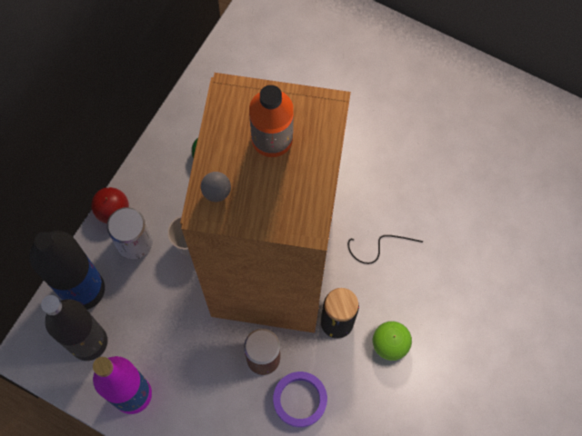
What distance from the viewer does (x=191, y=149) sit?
1841mm

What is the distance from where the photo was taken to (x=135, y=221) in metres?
1.713

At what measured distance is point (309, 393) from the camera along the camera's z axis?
1.713 metres

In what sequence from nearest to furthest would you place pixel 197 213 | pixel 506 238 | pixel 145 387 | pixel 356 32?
1. pixel 197 213
2. pixel 145 387
3. pixel 506 238
4. pixel 356 32

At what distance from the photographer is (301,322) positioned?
168.1 cm

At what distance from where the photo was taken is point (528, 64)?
1.923 meters

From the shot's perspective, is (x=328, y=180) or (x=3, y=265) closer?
(x=328, y=180)

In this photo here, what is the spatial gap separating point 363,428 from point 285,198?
615 mm

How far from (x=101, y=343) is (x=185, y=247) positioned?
0.257 metres

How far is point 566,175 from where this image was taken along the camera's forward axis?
1.870 metres

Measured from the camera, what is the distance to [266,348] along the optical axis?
161.9cm

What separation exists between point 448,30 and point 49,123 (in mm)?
886

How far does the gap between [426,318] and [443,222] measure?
208 millimetres

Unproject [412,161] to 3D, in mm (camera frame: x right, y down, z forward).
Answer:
(256, -120, 1879)

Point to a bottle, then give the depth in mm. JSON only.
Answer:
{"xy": [121, 384], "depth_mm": 1500}

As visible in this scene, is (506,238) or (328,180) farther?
(506,238)

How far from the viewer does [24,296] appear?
2.175m

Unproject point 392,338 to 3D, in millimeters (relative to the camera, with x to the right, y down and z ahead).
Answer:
(191, 227, 1679)
